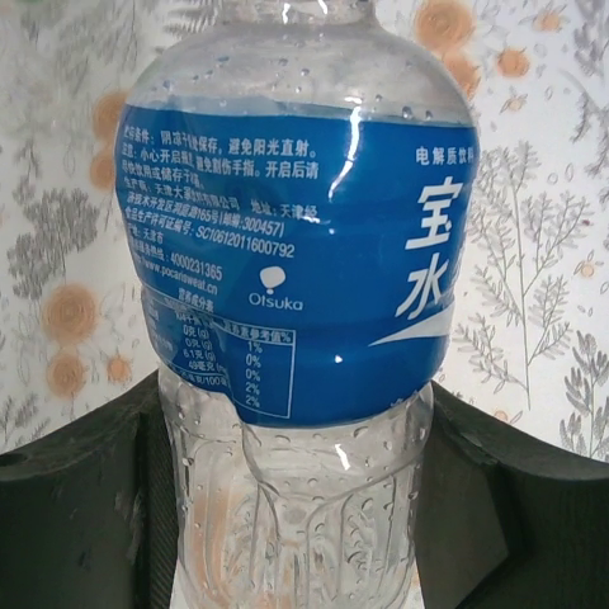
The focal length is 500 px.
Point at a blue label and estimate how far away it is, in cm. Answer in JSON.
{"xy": [296, 241], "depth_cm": 6.4}
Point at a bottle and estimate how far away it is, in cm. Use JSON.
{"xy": [298, 145], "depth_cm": 6.1}
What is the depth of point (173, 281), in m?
0.077
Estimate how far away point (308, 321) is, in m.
0.069
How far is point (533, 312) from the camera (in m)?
0.307
